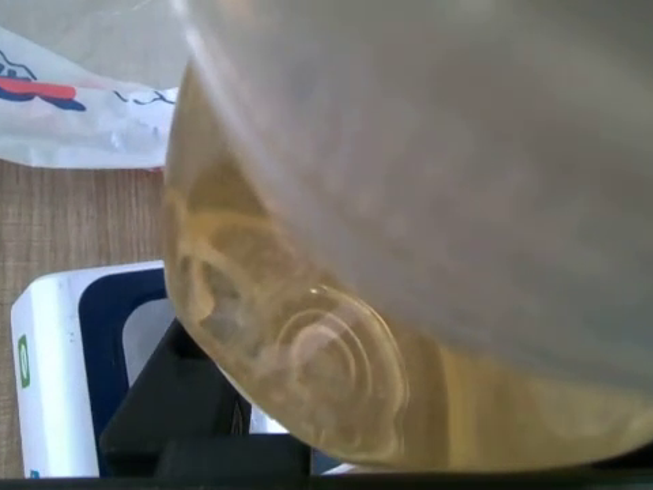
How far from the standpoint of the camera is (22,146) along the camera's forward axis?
0.176 m

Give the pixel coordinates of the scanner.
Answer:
[74,361]

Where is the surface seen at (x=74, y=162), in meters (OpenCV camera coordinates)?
(-0.106, -0.035, 0.188)

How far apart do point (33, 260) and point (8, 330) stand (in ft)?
0.095

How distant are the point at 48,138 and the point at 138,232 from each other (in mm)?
56

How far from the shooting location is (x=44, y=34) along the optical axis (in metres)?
0.208

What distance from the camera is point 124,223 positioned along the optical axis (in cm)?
21.4

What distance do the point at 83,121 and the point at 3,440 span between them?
12.5 centimetres

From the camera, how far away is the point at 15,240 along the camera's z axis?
18.4 centimetres

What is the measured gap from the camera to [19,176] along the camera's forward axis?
0.193 m

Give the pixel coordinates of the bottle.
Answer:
(448, 259)

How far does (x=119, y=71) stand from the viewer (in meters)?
0.225

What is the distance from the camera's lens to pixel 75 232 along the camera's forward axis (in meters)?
0.199

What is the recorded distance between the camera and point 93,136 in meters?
0.189

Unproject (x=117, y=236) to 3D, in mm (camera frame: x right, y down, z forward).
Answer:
(-97, -4, 210)

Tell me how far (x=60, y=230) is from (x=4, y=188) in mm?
27
